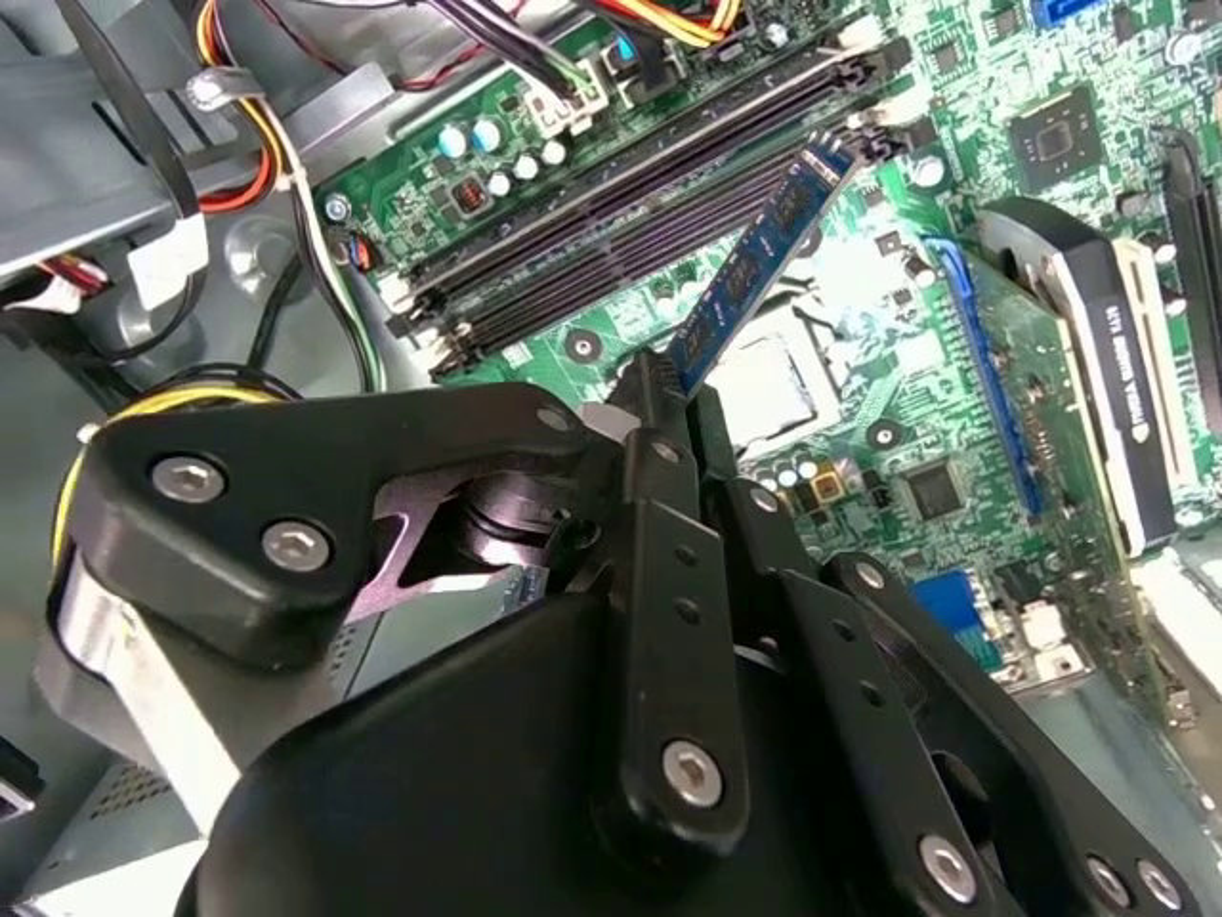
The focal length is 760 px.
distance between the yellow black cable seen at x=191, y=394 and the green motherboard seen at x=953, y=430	23.6 centimetres
